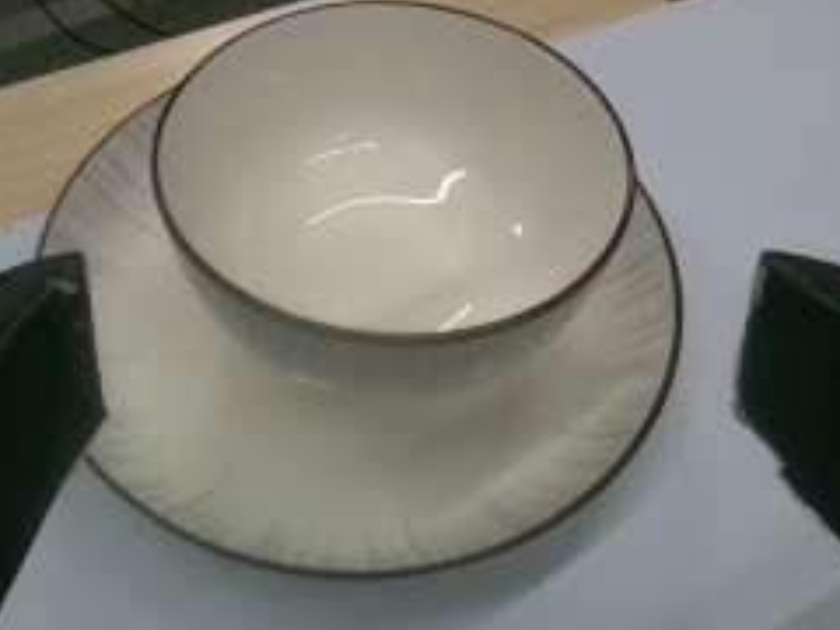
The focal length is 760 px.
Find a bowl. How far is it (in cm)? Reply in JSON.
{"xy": [418, 110], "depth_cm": 22.8}
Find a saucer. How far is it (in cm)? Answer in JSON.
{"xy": [330, 474], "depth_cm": 19.9}
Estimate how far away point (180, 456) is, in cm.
19.6
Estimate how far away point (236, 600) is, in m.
0.19
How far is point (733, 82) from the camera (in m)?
0.31
